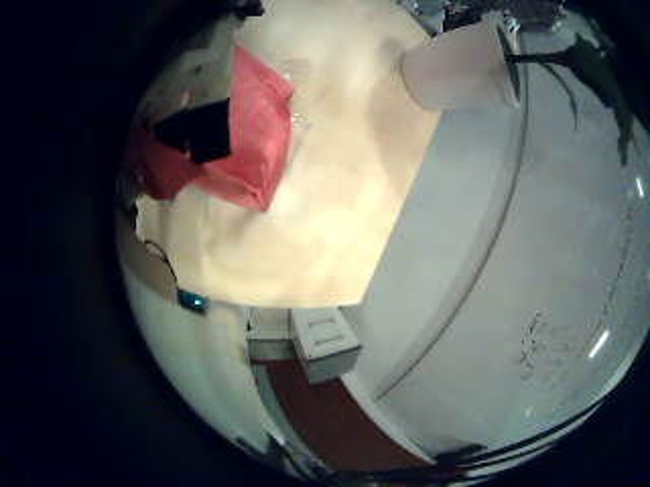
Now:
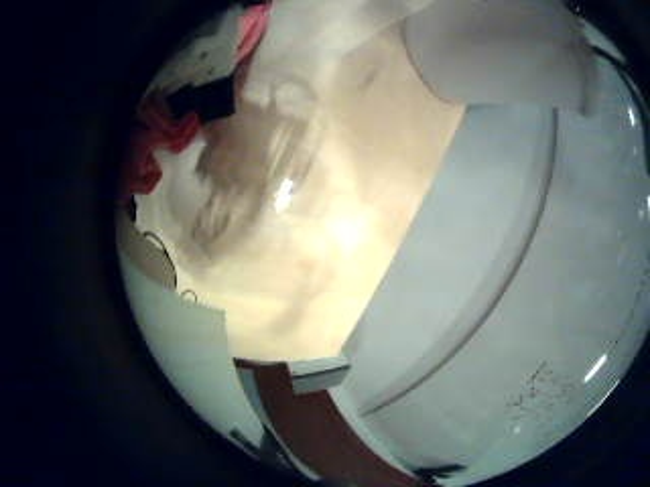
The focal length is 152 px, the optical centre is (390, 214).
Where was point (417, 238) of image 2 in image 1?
[413, 220]
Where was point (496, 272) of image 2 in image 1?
[480, 241]
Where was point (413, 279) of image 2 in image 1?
[412, 255]
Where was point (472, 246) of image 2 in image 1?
[459, 221]
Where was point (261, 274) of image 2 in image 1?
[322, 212]
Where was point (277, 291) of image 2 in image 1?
[329, 226]
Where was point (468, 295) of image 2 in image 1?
[459, 262]
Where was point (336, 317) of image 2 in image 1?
[361, 256]
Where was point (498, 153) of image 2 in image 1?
[477, 146]
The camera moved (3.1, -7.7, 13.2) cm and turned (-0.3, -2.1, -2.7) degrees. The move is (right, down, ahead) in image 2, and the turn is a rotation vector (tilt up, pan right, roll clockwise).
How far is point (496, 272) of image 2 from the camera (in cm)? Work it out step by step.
In image 1: (480, 241)
Lens distortion: too large to triangulate
Estimated depth ~ 45.5 cm
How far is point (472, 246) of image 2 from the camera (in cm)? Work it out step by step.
In image 1: (459, 221)
Lens distortion: too large to triangulate
Estimated depth ~ 54.1 cm
